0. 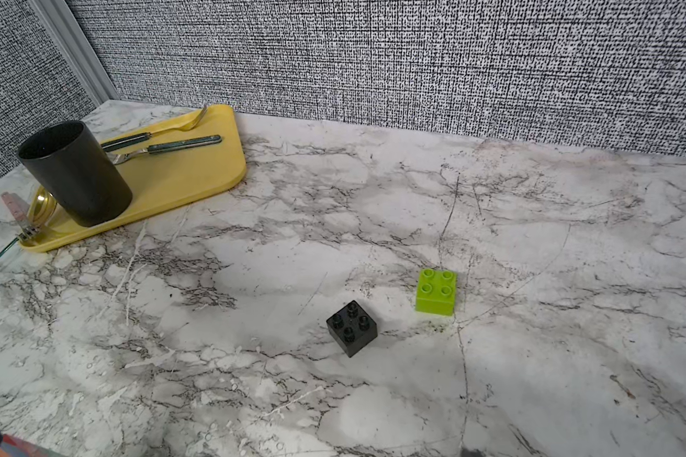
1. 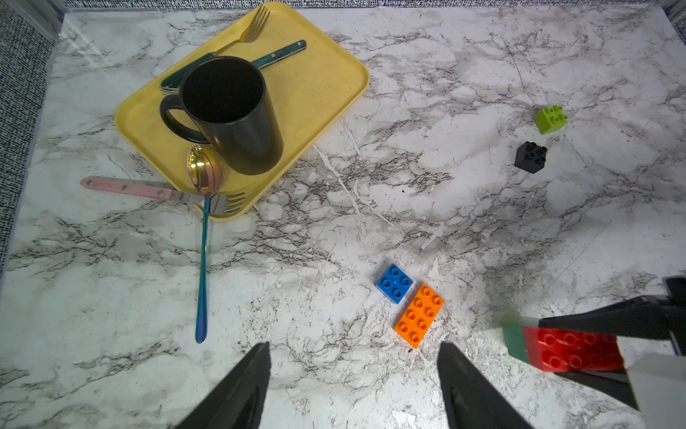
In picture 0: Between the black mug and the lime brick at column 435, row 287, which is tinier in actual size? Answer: lime brick
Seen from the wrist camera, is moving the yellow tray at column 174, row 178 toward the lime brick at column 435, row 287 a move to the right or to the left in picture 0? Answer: right
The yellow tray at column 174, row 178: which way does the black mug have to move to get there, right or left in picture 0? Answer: right
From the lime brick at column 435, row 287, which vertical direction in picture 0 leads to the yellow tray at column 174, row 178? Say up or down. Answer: up
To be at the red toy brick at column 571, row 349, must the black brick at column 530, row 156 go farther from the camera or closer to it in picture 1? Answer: closer
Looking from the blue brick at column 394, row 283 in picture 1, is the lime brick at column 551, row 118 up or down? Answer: up
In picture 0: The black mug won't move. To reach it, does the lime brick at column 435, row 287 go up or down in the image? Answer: up
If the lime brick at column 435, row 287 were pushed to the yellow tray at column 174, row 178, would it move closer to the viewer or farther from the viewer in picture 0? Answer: farther
